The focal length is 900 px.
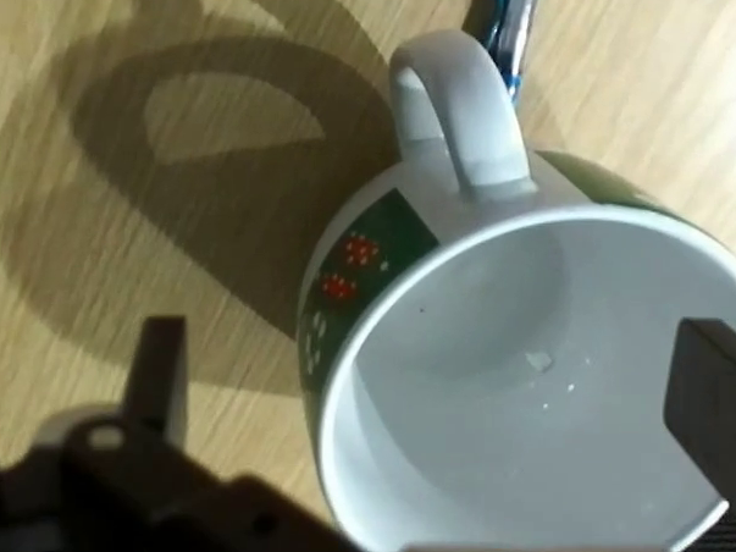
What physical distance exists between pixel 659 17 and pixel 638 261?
79mm

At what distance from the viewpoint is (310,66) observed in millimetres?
265

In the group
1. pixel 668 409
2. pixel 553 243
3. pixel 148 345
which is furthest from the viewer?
pixel 553 243

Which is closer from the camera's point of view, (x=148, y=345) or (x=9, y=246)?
(x=148, y=345)

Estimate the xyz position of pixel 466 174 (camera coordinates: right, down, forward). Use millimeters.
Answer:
(23, -24, 215)

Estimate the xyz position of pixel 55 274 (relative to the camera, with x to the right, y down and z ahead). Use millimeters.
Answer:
(-100, -1, 276)

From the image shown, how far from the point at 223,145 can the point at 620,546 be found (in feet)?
0.551

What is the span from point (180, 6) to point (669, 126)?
0.532 feet

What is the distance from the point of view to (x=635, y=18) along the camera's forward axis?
0.285 meters

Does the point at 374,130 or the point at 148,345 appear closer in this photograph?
the point at 148,345

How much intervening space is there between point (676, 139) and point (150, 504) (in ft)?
0.830

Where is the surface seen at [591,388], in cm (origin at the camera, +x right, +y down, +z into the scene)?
(7.1, 3.6, 30.3)

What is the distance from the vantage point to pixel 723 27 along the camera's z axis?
29.2 cm

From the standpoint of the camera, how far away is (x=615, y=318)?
0.295 metres

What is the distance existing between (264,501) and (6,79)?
0.197m

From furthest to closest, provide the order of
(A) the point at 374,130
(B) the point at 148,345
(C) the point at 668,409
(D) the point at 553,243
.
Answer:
(D) the point at 553,243
(A) the point at 374,130
(C) the point at 668,409
(B) the point at 148,345

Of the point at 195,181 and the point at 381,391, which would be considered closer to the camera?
the point at 195,181

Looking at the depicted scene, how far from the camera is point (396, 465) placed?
0.964ft

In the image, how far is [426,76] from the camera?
21.7 cm

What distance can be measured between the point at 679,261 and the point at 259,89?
0.410 ft

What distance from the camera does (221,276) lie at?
289mm

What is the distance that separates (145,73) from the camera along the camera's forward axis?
0.838 feet

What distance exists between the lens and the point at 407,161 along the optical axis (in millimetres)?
249
